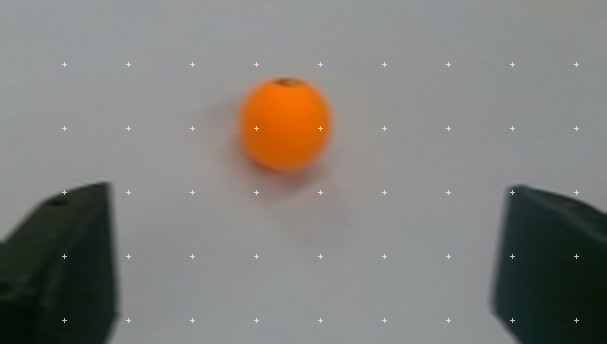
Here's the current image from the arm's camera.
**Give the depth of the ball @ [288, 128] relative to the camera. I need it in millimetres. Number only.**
249

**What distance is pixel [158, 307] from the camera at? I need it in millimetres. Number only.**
218

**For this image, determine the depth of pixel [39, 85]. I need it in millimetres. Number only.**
264

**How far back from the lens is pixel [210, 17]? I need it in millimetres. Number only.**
322

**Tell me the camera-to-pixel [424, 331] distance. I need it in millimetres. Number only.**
245

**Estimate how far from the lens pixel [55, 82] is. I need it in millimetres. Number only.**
268

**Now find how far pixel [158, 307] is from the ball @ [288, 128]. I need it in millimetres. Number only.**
91

